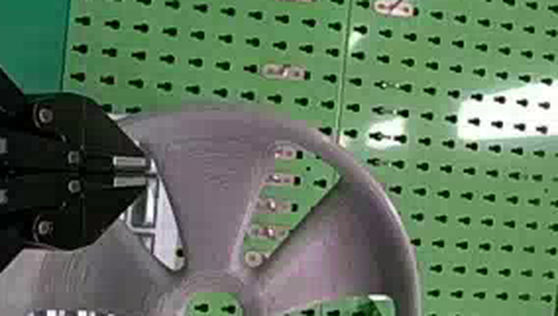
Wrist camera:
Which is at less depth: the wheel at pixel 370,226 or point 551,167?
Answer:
The wheel at pixel 370,226 is in front.
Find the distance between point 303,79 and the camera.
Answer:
801 millimeters from the camera.
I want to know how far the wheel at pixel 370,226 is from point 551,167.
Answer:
I'd say 715 millimeters.
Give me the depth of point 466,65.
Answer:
Approximately 816 millimeters.
